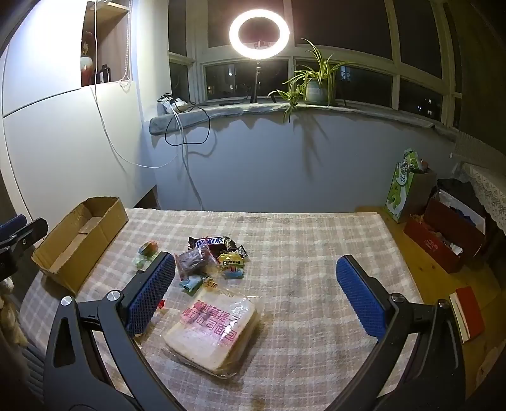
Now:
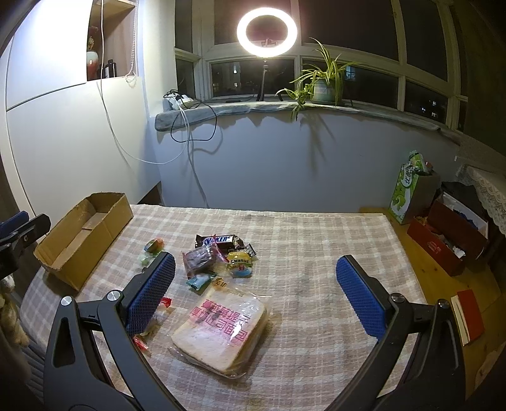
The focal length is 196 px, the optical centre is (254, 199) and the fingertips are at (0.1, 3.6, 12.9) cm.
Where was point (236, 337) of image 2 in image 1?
[226, 337]
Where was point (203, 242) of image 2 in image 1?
[196, 244]
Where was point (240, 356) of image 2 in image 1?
[230, 356]
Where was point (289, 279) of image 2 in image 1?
[281, 279]
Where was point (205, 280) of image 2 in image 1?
[197, 282]
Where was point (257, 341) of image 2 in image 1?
[248, 342]
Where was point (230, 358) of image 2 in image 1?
[220, 359]
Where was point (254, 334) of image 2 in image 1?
[244, 334]
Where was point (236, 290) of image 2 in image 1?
[227, 291]
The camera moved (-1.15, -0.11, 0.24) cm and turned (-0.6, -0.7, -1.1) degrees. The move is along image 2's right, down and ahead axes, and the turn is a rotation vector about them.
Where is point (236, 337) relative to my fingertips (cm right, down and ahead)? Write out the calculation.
In image 1: (226, 337)
Lens distortion: too large to triangulate
Depth by eye ≈ 16.3 cm
Right of the camera ≈ -1.8 cm
Down from the camera ≈ 14.2 cm
From the fingertips = (right, down, depth) - fingertips = (-1.8, 14.2, 16.3) - (0.1, 3.6, 12.9) = (-1.9, 10.6, 3.4) cm
Would the fingertips close on that exact spot? no
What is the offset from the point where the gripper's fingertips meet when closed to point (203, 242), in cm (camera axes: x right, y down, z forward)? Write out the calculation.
In image 1: (196, 244)
Lens distortion: small
Without the rotation = (196, 244) rotated by (0.6, 0.7, 1.1) degrees = (198, 241)
Disparity in x = 198 - 203 = -5 px, too small to triangulate
Depth by eye ≈ 32.1 cm
Right of the camera ≈ -8.6 cm
Down from the camera ≈ 7.3 cm
From the fingertips = (right, down, depth) - fingertips = (-8.6, 7.3, 32.1) - (0.1, 3.6, 12.9) = (-8.7, 3.7, 19.2) cm
Would the fingertips close on that exact spot? no
